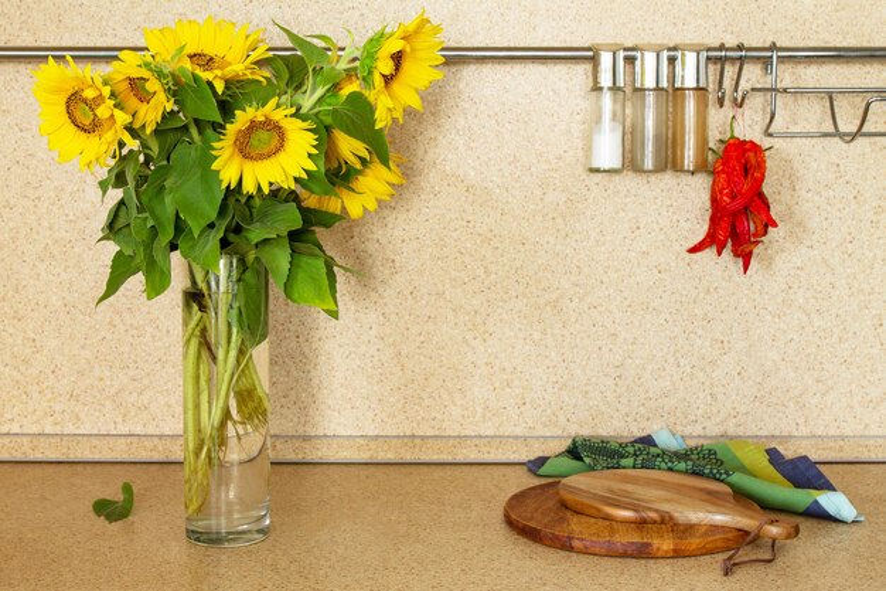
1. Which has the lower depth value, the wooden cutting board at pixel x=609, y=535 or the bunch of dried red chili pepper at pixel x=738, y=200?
the wooden cutting board
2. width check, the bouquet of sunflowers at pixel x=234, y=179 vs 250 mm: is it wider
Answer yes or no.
yes
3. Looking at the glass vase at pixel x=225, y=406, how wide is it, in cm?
about 8.4 cm
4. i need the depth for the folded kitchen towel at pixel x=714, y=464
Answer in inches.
about 77.2 in
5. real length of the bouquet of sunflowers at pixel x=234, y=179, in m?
about 0.498 m
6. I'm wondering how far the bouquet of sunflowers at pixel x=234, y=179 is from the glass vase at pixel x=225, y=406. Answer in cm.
about 23.3 cm
